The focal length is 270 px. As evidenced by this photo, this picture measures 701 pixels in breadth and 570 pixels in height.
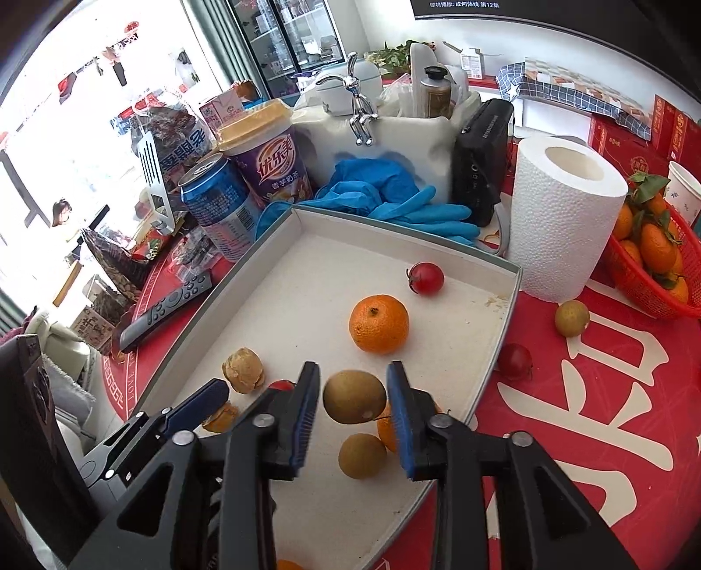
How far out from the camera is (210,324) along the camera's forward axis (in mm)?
211

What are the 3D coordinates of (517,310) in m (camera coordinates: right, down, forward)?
(0.119, 0.007, 0.171)

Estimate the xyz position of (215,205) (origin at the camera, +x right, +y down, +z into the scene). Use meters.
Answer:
(-0.127, -0.087, 0.217)

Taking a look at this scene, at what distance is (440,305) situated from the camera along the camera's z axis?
0.607 ft

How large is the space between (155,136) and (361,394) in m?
0.415

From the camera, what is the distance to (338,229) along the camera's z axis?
0.770 ft

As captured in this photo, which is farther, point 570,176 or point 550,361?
point 550,361

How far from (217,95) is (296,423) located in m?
0.318

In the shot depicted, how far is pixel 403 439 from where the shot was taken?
74mm

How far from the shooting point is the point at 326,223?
23.6 cm

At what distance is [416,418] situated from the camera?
3.13 inches

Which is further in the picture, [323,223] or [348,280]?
[323,223]

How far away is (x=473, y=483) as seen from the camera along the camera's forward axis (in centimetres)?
5.0

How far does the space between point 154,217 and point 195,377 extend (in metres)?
0.313

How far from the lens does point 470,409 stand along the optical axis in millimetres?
113

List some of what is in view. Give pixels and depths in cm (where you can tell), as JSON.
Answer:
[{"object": "brown longan", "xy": [354, 397], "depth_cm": 10.1}, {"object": "paper towel roll", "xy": [565, 219], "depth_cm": 11.2}, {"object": "desk", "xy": [591, 394]}, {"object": "tray", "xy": [508, 280], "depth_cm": 16.0}]

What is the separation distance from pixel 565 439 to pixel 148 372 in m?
0.379

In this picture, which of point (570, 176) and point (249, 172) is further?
point (249, 172)
